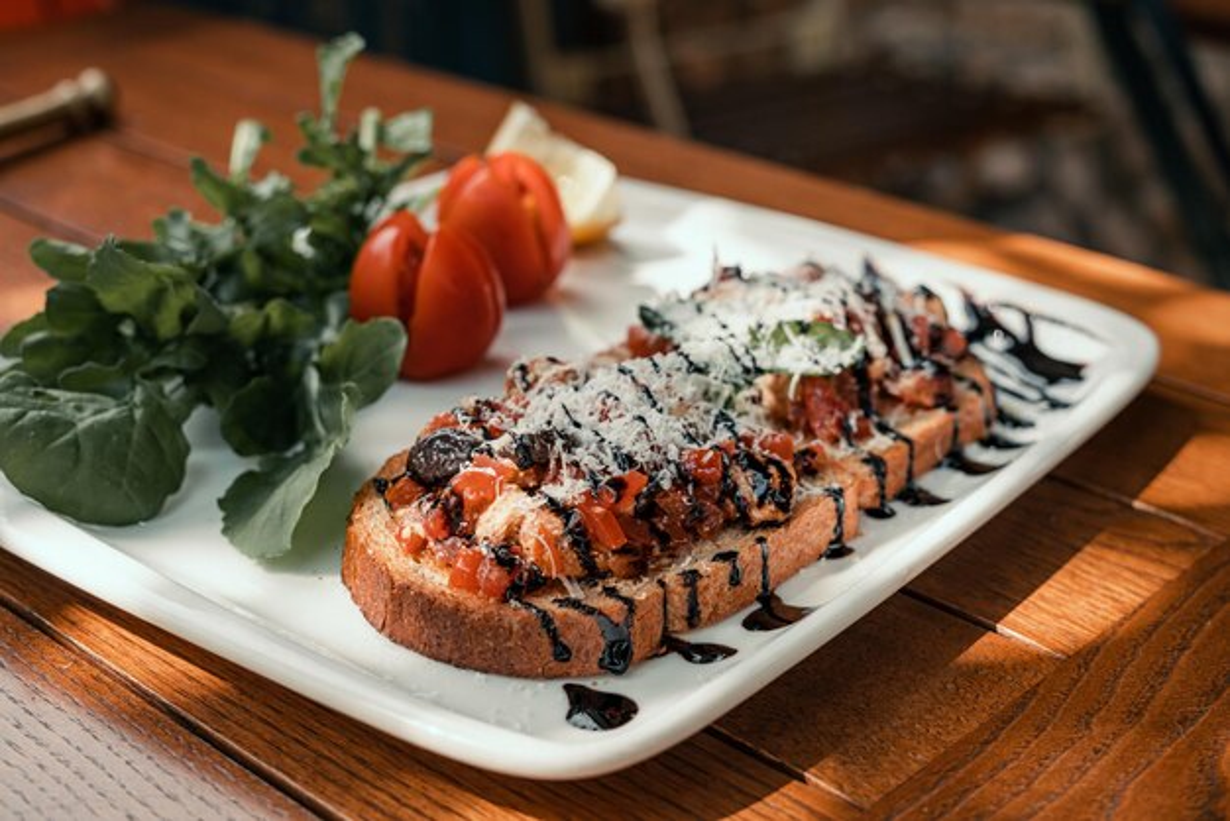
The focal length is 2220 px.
Query: Looking at this photo, what's the depth of the red tomato at x=429, y=293?
Result: Approx. 69.3 cm
Query: What distance is there between the green herb garnish at x=806, y=348 and the dark olive piece at x=441, y=456?
Result: Approx. 11.0 cm
Query: How much length does the dark olive piece at x=441, y=456 have?
Result: Approx. 1.9 cm
Query: Does the red tomato at x=429, y=293 measure wider than 6.7 cm across? Yes or no?
Result: No
